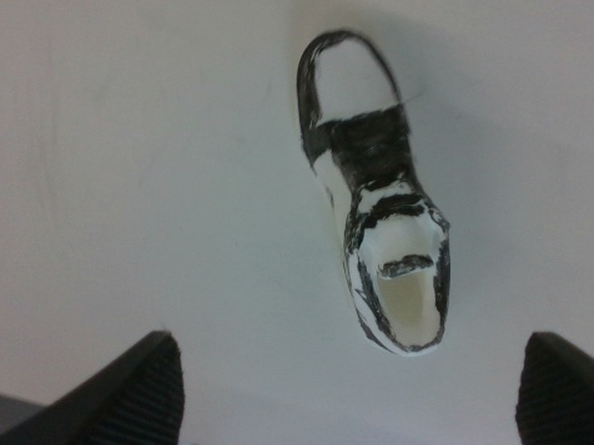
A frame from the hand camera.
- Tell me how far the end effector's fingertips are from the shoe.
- 13.3 cm.
